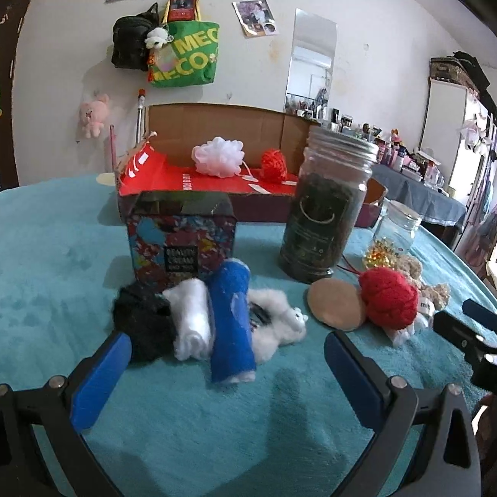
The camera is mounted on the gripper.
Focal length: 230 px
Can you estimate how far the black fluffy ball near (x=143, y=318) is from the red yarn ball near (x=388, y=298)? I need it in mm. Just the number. 162
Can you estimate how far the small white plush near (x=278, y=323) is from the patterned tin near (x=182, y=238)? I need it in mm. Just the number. 80
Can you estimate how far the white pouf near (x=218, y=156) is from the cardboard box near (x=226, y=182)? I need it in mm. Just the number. 47
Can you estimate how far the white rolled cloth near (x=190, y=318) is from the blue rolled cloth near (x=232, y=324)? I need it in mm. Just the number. 23
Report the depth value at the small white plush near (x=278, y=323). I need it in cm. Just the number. 14.2
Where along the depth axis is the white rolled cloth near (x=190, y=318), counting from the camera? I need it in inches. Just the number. 4.7
